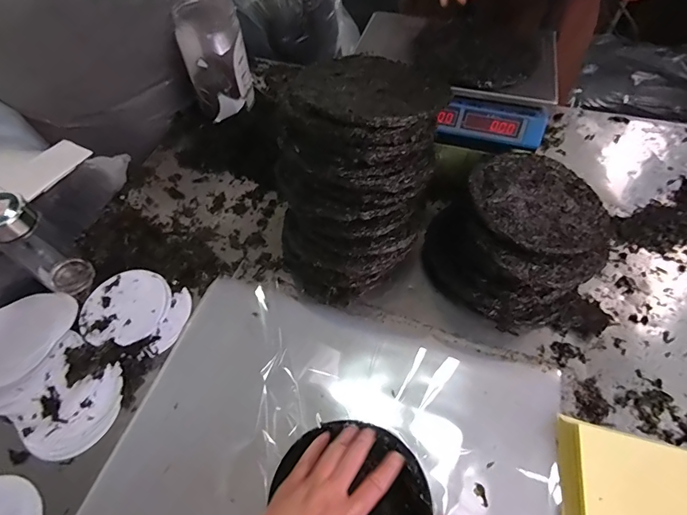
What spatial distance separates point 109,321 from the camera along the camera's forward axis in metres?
0.584

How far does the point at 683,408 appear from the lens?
1.692 ft

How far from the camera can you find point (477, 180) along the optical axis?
22.71 inches

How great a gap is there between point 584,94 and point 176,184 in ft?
6.526

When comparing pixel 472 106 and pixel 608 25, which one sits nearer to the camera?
pixel 472 106

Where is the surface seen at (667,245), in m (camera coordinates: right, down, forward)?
(0.559, -0.022, 0.675)

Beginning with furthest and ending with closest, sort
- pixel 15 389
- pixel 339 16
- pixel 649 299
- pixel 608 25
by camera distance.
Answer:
pixel 608 25 → pixel 339 16 → pixel 649 299 → pixel 15 389

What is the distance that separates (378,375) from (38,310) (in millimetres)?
516

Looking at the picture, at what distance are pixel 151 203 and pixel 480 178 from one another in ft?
1.939

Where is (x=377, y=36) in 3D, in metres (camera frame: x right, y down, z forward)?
(0.062, -0.405, 0.716)

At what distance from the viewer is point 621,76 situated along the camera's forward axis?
190.5 centimetres

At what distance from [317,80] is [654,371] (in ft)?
2.005

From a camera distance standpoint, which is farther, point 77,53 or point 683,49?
point 683,49

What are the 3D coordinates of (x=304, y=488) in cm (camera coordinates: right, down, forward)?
(-3.7, 21.7, 36.6)

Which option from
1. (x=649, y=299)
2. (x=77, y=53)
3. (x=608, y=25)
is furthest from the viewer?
(x=608, y=25)

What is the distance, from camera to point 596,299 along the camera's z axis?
61.4 cm

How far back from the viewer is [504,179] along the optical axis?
59.3cm

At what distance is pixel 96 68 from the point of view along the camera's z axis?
793 mm

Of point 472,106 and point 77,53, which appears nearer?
point 472,106

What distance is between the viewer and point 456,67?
62.3 cm

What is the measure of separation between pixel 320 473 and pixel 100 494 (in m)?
0.283

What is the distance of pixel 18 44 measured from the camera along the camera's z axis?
2.371ft

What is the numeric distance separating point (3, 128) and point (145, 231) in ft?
1.177
